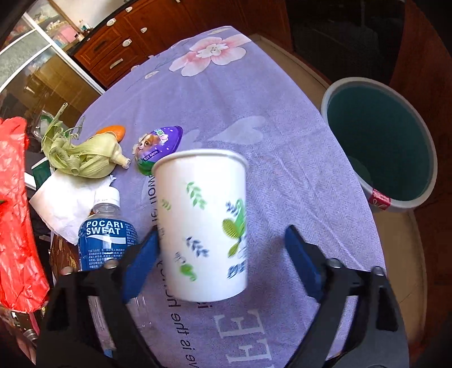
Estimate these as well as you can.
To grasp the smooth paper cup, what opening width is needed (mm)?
55

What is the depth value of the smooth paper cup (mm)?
88

